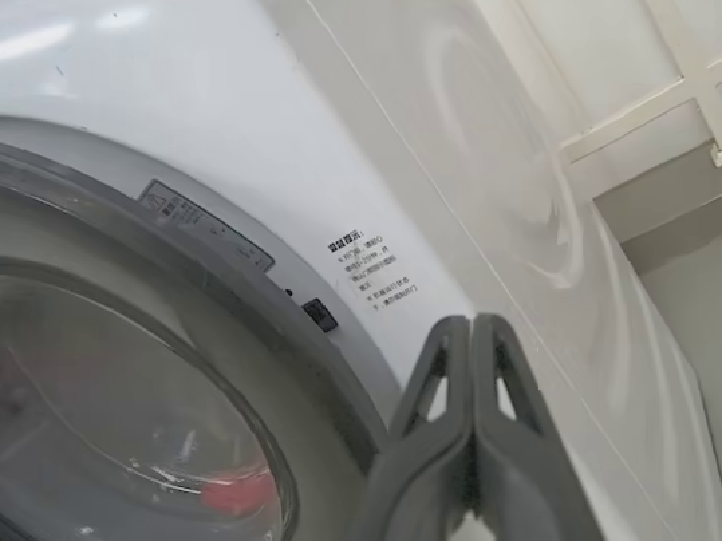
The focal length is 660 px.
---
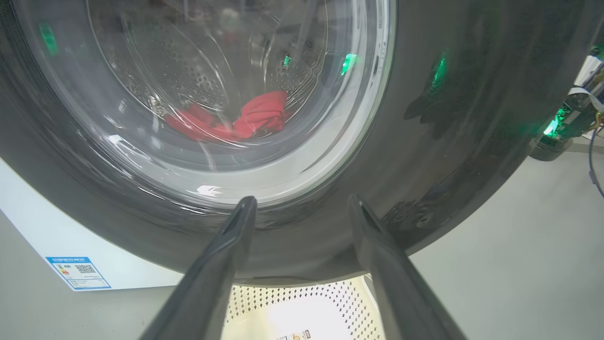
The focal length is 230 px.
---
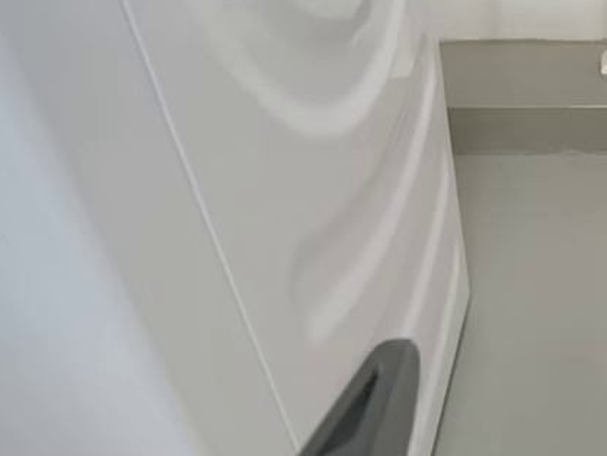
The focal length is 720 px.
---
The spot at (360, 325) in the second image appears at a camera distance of 42 cm.
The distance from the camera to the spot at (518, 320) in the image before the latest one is 52 cm.
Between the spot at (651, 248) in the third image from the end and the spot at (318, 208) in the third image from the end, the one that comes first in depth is the spot at (318, 208) in the third image from the end.
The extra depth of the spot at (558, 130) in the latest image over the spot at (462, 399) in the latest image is 27 cm.
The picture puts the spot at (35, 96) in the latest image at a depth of 20 cm.
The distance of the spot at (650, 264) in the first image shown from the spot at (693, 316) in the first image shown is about 17 cm.
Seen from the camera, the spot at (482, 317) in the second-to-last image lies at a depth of 52 cm.
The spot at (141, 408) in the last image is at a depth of 26 cm.
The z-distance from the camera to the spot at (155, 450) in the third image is 27 cm.
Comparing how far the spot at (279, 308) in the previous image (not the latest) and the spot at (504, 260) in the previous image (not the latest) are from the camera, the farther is the spot at (504, 260) in the previous image (not the latest).
